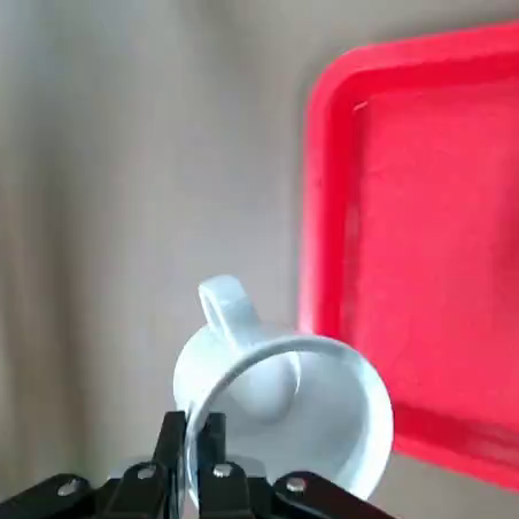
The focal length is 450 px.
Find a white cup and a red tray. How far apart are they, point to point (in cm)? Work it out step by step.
White cup: at (303, 401), depth ≈ 19.0 cm
Red tray: at (446, 235), depth ≈ 28.4 cm
Offset in the image plane ≈ 13.5 cm
Depth offset = 28.4 − 19.0 = 9.4 cm
Total distance = √(offset in the image plane² + depth offset²) = √(13.5² + 9.4²) = 16.5 cm
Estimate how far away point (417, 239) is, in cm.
29.4
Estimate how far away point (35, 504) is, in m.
0.097
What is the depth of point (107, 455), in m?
0.530
